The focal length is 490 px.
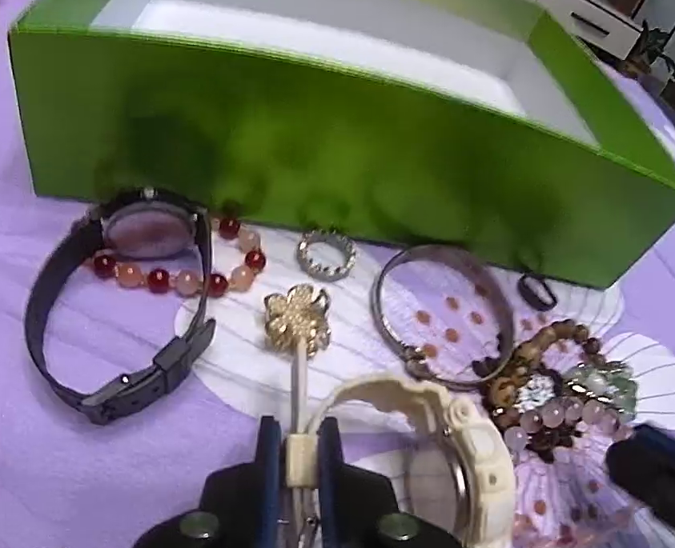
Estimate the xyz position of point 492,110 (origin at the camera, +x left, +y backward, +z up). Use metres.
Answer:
(-0.050, -0.148, 0.053)

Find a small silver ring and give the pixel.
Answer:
[323,255]

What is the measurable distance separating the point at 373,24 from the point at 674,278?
26.8 centimetres

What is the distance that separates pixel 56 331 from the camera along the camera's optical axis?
13.5cm

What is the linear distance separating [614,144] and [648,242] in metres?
0.065

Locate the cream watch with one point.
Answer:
(444, 462)

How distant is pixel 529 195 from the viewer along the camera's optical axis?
179 mm

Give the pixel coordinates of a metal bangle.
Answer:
(444, 314)

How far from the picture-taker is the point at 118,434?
0.124 metres

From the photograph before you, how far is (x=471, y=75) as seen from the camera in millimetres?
336

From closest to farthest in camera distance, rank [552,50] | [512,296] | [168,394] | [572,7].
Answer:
[168,394] → [512,296] → [552,50] → [572,7]

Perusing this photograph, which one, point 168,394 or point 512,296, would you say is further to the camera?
point 512,296

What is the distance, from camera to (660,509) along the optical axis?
0.110m

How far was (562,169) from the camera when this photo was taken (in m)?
0.167

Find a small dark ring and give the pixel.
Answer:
(538, 292)

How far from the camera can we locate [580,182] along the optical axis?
17.3 centimetres

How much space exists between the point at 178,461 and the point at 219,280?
62 mm

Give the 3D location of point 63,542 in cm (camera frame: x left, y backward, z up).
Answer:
(7.1, -10.1, -7.1)

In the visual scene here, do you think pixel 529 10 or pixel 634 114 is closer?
pixel 634 114

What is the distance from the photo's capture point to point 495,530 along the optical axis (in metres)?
0.104

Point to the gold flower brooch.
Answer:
(293, 318)

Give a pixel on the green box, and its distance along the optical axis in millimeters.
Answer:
[336, 158], 162 millimeters

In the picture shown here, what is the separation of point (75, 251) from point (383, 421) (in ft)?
0.368
